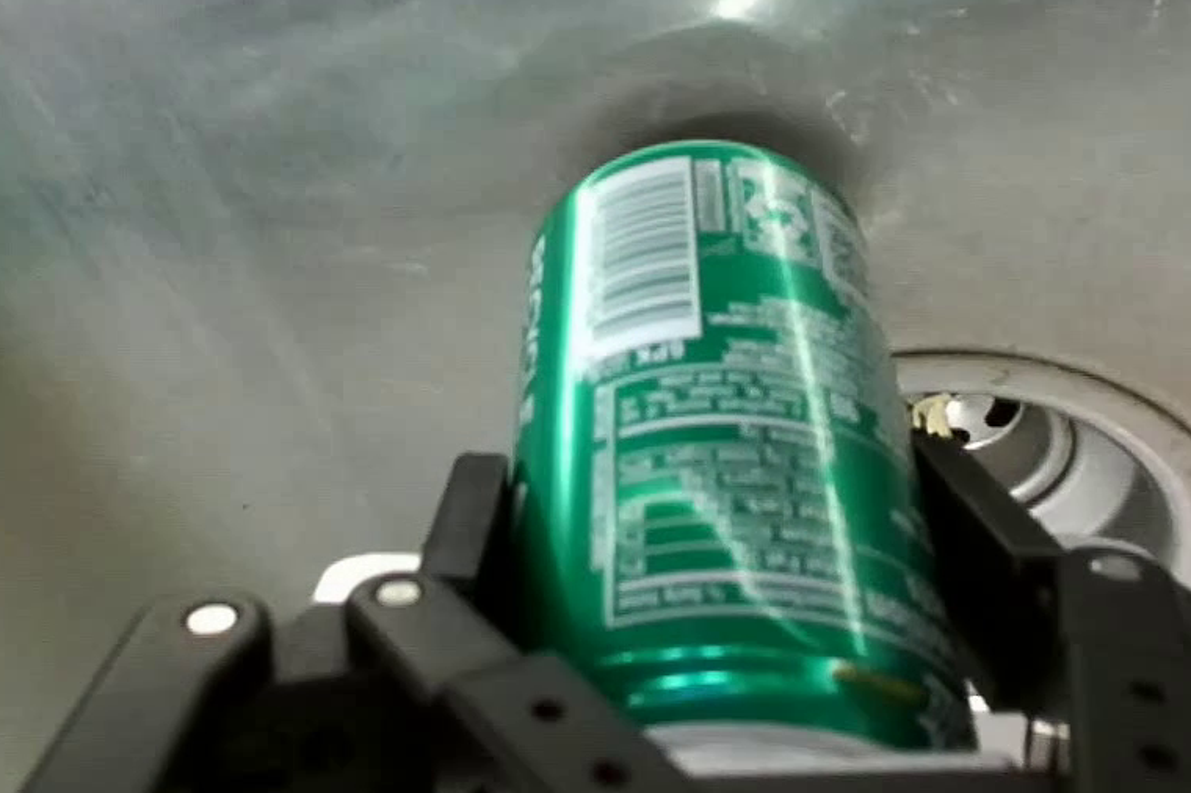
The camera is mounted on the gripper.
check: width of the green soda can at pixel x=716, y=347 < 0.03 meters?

No.

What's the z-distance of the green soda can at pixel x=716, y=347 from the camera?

Roughly 5.8 inches from the viewpoint.

